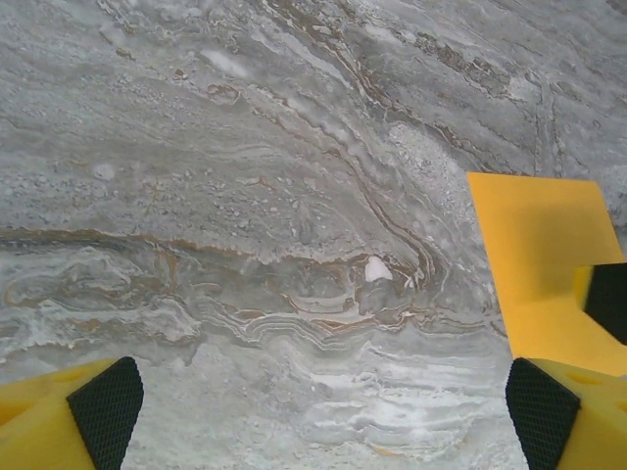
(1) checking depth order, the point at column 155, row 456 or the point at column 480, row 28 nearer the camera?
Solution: The point at column 155, row 456.
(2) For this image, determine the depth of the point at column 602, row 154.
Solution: 43.7cm.
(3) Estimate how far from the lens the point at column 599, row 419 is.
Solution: 6.4cm.
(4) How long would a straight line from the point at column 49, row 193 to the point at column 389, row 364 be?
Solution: 22.3cm.
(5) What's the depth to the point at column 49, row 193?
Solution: 20.1cm.
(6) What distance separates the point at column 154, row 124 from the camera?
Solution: 23.5cm.
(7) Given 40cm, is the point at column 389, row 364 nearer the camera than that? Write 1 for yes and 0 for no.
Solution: 1
